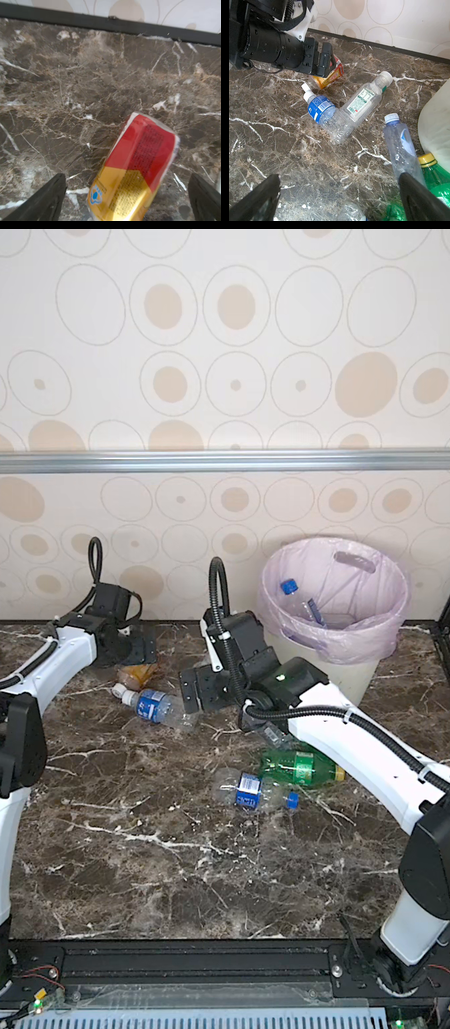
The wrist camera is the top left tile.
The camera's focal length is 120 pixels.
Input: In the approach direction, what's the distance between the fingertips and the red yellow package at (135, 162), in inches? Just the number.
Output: 0.6
